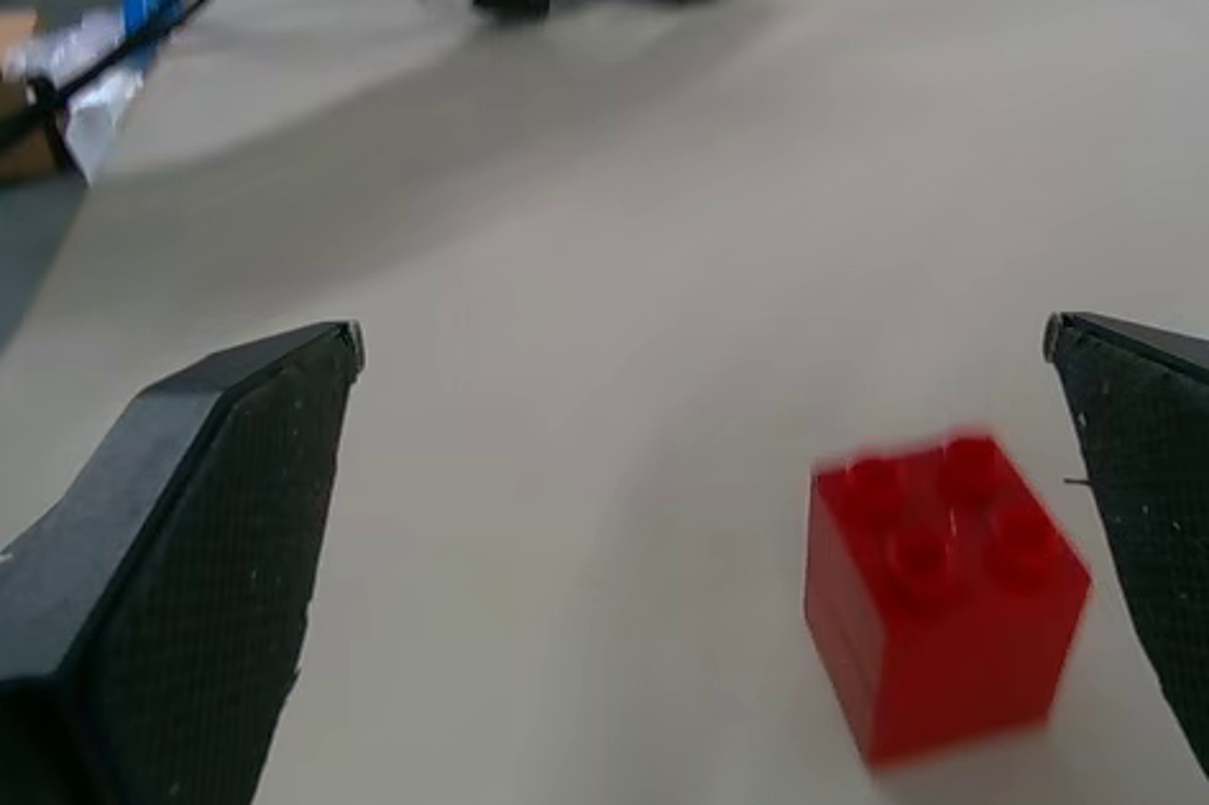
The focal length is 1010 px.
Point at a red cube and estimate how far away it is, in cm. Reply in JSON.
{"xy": [947, 589], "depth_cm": 14.1}
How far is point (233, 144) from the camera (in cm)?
34.3
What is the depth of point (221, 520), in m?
0.07
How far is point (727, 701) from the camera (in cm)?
17.2
